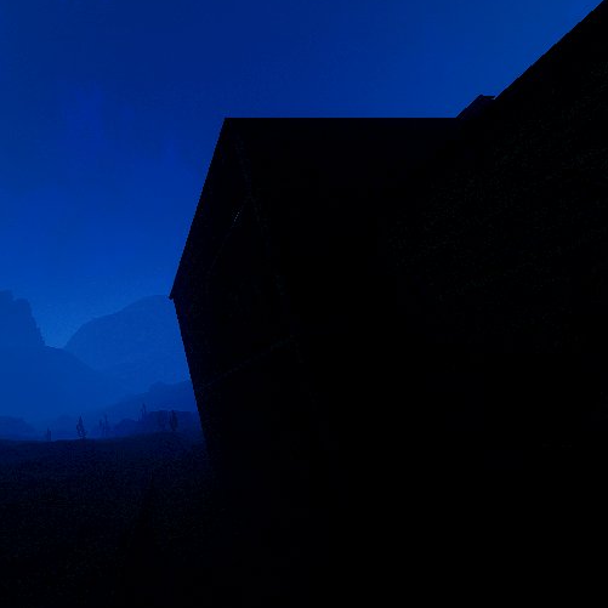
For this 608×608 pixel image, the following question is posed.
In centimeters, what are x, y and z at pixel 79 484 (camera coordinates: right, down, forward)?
(-1449, 1154, 2465)

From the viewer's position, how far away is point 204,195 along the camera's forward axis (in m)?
13.5

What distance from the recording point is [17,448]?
137 ft

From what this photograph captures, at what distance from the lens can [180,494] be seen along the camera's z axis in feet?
70.2

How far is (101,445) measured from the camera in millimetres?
43102

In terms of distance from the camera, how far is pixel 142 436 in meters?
53.8

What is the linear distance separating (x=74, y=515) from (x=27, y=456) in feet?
85.1

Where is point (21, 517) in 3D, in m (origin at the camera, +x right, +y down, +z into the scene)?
(-13.04, 9.77, 17.52)

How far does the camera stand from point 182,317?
22592 millimetres

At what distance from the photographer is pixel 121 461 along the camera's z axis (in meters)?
33.5

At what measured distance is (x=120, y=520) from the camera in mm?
19323

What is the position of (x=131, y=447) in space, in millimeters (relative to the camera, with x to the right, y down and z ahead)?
(-19272, 15771, 42828)

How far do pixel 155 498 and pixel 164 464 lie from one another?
8.91 m

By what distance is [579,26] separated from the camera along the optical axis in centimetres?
488
